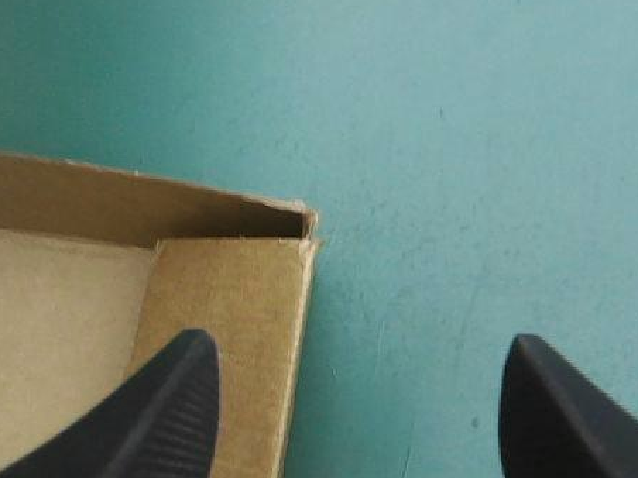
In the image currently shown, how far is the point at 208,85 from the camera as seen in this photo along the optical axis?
398mm

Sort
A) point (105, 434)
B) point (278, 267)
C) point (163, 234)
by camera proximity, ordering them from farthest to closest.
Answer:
point (163, 234), point (278, 267), point (105, 434)

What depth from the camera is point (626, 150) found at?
1.259ft

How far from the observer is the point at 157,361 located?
0.352 ft

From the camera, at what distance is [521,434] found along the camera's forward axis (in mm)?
109

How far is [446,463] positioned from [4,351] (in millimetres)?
230

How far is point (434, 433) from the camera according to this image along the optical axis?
1.171 feet

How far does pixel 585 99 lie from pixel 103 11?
0.283 metres

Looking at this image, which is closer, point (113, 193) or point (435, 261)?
point (113, 193)

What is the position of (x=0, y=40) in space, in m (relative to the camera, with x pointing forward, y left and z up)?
(0.407, 0.182, 0.115)

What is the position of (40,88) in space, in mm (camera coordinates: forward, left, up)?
(400, 157, 86)

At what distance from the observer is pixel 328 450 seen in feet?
1.169

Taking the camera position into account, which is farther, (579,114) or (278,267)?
(579,114)

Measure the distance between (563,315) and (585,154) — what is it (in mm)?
91

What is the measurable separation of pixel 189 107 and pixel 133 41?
0.176ft

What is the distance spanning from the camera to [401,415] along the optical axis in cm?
35.9

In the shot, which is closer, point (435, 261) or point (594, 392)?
point (594, 392)

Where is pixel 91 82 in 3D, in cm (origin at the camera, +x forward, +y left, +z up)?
(40.0, 12.9, 8.9)

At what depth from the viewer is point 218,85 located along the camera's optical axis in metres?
0.398

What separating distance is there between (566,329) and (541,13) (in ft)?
0.606

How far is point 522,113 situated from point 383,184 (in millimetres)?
91

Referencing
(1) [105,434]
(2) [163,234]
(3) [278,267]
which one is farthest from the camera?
(2) [163,234]

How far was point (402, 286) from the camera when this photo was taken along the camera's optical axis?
37.2 cm
